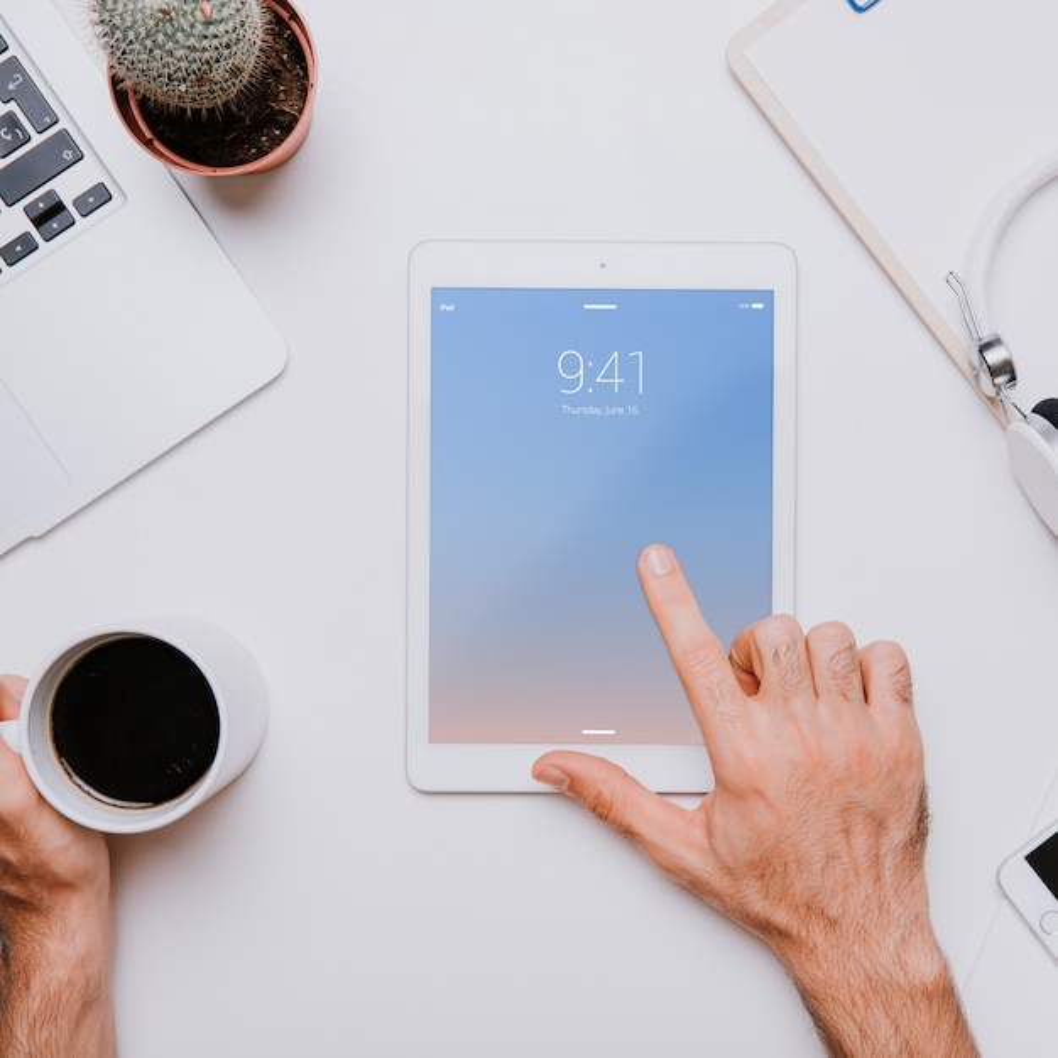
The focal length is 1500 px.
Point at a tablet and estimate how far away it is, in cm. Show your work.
Pixel: (580, 496)
Edges: (514, 790), (646, 247)
Size in pixels = √((646 - 514)² + (790 - 247)²) = 559 px
True size ≈ 24.4 cm
Depth = focal length · true size / size in pixels = 1500 · 24.4 / 559 = 65.5 cm
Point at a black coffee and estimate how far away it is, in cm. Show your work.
Pixel: (136, 722)
Edges: (80, 658), (190, 788)
Size in pixels = √((190 - 80)² + (788 - 658)²) = 170 px
True size ≈ 6.9 cm
Depth = focal length · true size / size in pixels = 1500 · 6.9 / 170 = 60.9 cm
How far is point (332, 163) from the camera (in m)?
0.657
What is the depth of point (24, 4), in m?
0.642
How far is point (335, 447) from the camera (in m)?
0.662
